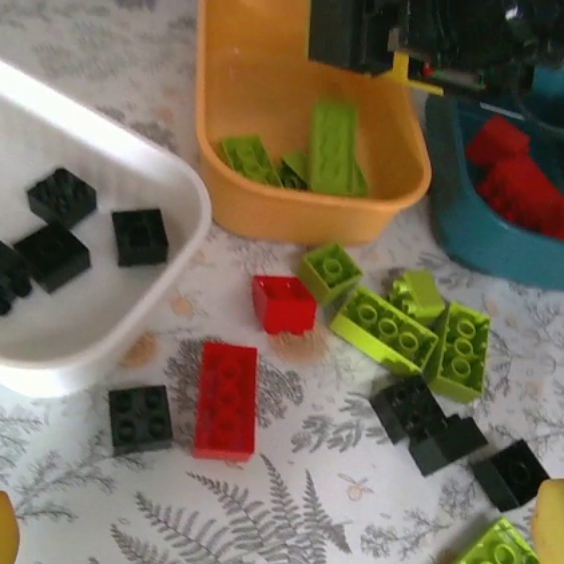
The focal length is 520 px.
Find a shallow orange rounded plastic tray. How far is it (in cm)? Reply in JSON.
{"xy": [261, 87], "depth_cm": 46.2}
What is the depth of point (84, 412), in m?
0.291
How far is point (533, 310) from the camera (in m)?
0.407
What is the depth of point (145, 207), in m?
0.348
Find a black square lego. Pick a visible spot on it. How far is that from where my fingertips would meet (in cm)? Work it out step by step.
Where the fingertips would meet: at (273, 512), depth ≈ 9.4 cm
Black square lego: at (55, 257), depth ≈ 30.6 cm
Forward = object depth − fingertip depth = 30.6 − 9.4 = 21.2 cm
Right of the fingertips ≈ -12.5 cm
Down from the fingertips ≈ -7.2 cm
Straight-line distance = √(forward² + right² + down²) = √(21.2² + (-12.5)² + (-7.2)²) = 25.6 cm
